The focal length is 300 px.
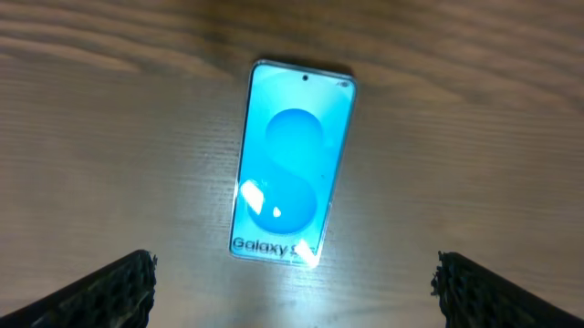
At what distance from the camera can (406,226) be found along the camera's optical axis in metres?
0.239

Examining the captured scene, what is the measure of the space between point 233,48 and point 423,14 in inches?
4.90

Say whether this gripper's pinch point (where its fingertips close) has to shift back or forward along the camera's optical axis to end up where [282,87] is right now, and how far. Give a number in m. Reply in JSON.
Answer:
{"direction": "forward", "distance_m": 0.095}

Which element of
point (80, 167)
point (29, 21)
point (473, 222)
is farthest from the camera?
point (473, 222)

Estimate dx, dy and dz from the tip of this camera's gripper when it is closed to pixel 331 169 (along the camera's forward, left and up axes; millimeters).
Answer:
(113, -27, 31)

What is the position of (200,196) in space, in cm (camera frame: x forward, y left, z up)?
(21.9, 7.0, -2.3)

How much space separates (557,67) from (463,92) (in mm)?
67

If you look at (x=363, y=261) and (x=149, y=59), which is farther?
(x=363, y=261)

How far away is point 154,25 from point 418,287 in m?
0.287

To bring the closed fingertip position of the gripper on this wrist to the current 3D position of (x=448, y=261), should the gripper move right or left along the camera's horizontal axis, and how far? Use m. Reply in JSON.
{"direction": "right", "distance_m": 0.048}

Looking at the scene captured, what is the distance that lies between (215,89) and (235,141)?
37mm

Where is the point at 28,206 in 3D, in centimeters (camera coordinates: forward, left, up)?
(21.3, 19.3, -3.0)

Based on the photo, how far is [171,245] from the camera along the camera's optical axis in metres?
0.231

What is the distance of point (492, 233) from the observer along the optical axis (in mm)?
246

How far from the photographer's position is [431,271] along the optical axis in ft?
0.837

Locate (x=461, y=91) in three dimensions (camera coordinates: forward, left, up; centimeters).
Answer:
(20.7, -11.7, 5.1)

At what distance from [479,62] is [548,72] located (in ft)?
0.172

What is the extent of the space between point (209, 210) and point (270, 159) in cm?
6.4

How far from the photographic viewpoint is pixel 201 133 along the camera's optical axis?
0.204 m

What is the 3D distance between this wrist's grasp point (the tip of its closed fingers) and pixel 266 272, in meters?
0.161

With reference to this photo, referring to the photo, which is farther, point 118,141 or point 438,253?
point 438,253

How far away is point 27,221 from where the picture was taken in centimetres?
21.7

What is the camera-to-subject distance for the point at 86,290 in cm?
6.8

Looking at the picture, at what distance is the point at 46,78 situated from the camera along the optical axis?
187 millimetres

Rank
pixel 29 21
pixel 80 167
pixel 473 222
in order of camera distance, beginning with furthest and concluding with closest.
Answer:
pixel 473 222, pixel 80 167, pixel 29 21

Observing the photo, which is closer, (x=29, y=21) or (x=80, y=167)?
(x=29, y=21)

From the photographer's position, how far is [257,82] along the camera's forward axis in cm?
18.8
